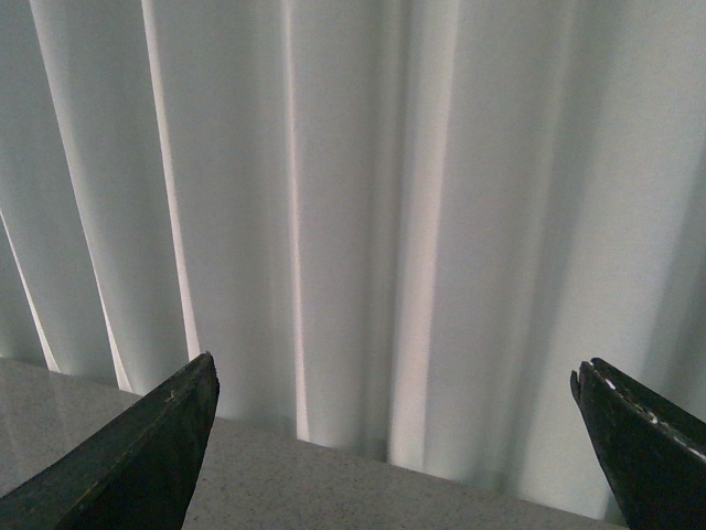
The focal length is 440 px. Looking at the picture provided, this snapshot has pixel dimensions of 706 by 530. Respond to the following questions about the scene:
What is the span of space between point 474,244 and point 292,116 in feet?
0.725

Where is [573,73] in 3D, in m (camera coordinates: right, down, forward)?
(0.190, -0.170, 0.377)

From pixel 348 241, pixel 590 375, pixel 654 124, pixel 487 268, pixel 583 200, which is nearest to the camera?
pixel 590 375

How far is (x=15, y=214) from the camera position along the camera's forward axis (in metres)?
0.624

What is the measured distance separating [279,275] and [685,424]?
528mm

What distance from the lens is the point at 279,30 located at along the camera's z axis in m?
0.423

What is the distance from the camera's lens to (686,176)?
0.357 meters

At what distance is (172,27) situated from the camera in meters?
0.432

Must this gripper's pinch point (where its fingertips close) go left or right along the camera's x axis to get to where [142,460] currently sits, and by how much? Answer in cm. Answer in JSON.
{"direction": "left", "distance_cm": 4.3}

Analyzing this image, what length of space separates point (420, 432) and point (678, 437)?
495 millimetres

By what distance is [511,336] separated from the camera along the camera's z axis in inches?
19.51

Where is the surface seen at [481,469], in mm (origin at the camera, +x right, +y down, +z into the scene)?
(166, 259, 567)

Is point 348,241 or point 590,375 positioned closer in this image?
point 590,375

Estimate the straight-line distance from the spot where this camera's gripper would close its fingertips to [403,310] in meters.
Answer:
0.405

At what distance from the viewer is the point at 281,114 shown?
0.461 metres

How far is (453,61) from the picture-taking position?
1.252 feet

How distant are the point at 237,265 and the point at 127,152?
19.0 cm

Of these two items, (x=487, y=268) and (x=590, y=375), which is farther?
(x=487, y=268)

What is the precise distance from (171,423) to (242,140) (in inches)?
17.71

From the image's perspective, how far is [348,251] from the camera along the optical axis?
0.497 m

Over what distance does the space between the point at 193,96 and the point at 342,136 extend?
167mm

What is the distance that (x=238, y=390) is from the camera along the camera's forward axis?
64.0 centimetres

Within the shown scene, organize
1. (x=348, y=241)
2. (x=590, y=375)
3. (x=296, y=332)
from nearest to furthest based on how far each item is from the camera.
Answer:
(x=590, y=375), (x=348, y=241), (x=296, y=332)

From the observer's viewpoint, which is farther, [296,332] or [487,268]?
[296,332]

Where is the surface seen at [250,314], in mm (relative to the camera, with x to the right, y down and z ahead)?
(-139, 59, 597)

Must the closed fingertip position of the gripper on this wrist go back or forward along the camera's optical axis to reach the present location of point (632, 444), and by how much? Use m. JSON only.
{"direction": "back", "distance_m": 0.020}

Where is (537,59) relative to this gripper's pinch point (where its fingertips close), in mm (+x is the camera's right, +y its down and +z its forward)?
(152, -205, 276)
